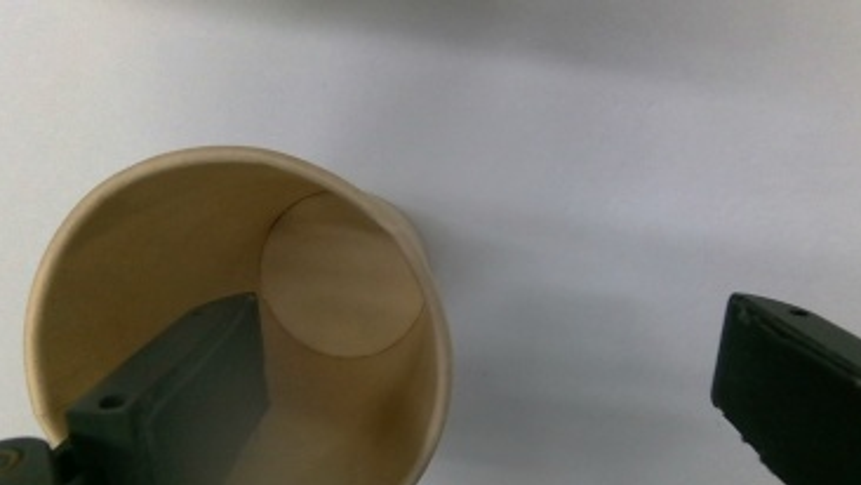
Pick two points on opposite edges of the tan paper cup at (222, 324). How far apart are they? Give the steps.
Physical size ≈ 6.5 cm
Edges: (69, 215), (423, 468)
Size in the image = √((423 - 69)² + (468 - 215)²) = 435 px
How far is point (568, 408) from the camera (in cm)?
17.7
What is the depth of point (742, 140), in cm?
15.5
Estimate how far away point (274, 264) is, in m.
0.165
